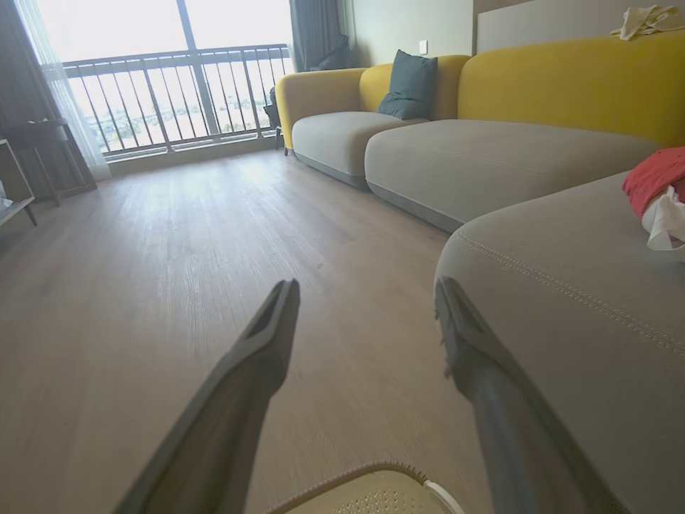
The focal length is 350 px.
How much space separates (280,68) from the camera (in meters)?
3.326

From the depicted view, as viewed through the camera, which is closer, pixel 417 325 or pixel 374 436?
pixel 374 436

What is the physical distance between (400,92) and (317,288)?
4.560ft

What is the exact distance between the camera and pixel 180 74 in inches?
119.68

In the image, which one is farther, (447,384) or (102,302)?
(102,302)

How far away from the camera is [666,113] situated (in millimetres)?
925

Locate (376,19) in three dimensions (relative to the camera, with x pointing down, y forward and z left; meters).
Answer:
(-1.861, 2.647, -0.260)

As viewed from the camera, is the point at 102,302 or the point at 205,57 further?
the point at 205,57

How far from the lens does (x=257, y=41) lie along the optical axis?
3.172 metres

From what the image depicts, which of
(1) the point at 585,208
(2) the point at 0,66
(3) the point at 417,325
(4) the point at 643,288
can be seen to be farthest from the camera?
(2) the point at 0,66

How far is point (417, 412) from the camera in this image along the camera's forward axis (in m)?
0.675

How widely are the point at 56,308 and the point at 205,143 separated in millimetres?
2409

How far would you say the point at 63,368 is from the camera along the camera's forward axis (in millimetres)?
957

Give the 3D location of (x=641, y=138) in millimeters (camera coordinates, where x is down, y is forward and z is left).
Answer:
(-370, 973, -932)

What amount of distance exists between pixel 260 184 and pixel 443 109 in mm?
1208

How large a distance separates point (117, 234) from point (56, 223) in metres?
0.595

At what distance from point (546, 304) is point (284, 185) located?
1967 mm

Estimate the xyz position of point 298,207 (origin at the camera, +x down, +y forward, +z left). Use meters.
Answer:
(-0.256, 1.825, 0.223)

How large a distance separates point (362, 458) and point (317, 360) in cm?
27.0

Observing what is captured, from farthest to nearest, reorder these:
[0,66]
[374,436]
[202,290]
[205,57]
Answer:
[205,57], [0,66], [202,290], [374,436]

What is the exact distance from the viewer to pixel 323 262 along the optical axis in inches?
49.82

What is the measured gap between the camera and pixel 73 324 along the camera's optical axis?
113.5 centimetres

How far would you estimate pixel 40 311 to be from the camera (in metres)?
1.227
